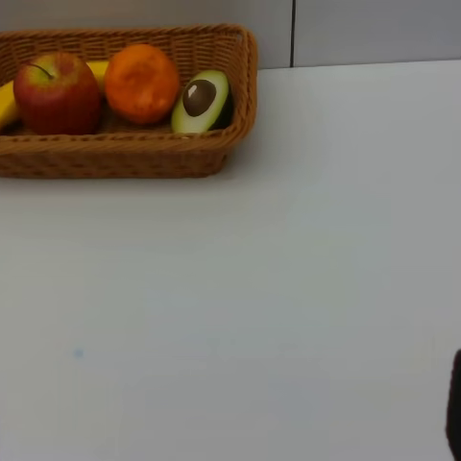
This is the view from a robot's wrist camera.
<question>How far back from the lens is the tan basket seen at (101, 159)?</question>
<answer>About 52.1 cm.</answer>
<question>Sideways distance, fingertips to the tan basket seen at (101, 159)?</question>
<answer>Close to 9.6 cm left.</answer>
